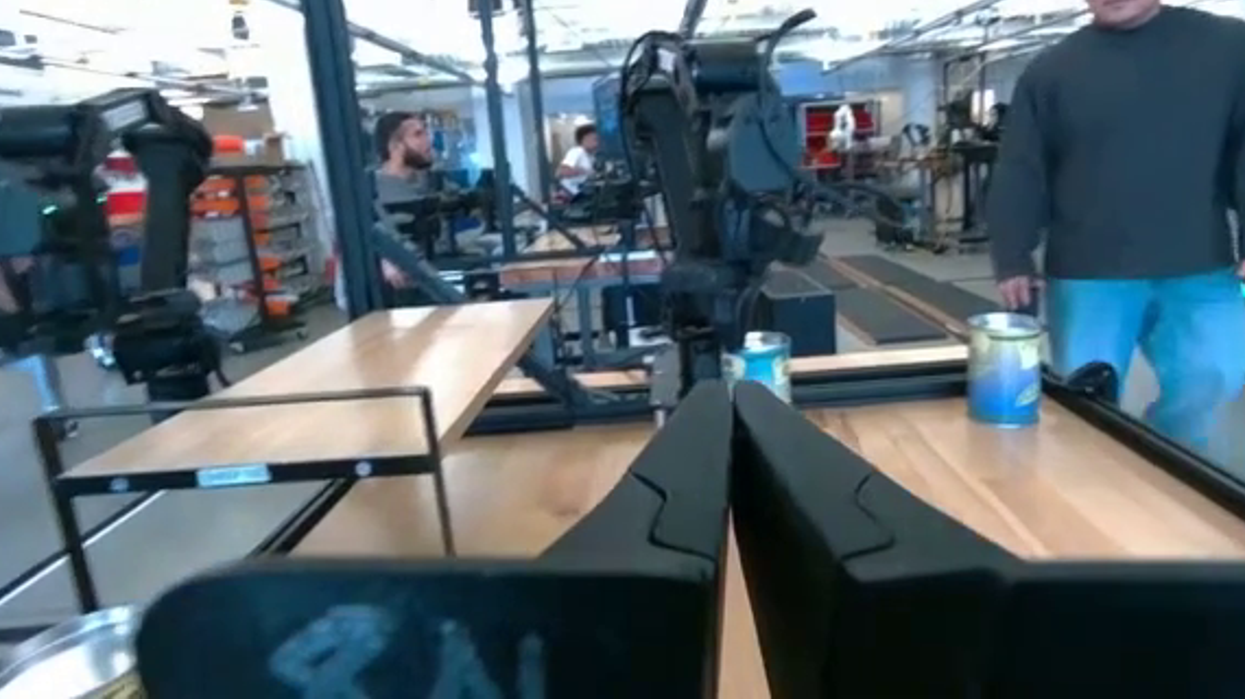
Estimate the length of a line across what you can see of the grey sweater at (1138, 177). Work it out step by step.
Physical size ~ 48.2 cm
Edges: (1122, 32), (1149, 275)
Apparent size = sqrt((1149 - 1122)**2 + (275 - 32)**2) = 244 px
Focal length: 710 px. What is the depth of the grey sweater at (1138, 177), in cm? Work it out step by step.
Depth = focal length * physical size / apparent size = 710 * 48.2 / 244 = 140.3 cm
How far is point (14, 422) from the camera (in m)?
3.584
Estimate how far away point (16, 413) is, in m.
3.625
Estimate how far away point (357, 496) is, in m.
0.655
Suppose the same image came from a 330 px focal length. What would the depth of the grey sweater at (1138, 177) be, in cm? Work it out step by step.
Depth = focal length * physical size / apparent size = 330 * 48.2 / 244 = 65.2 cm
